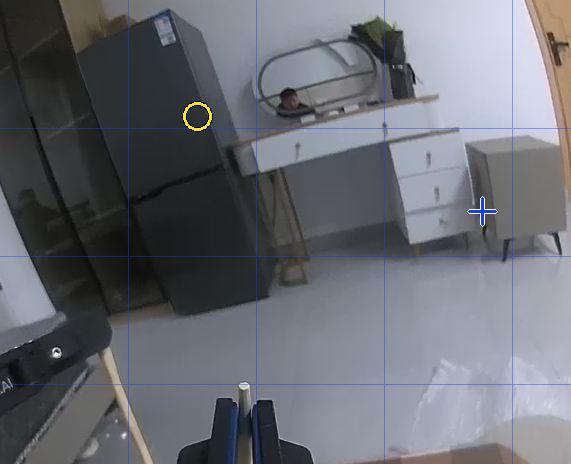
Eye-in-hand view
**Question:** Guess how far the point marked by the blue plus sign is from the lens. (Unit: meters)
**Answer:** around 1.69 metres

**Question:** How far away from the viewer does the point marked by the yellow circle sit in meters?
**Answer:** around 1.58 metres

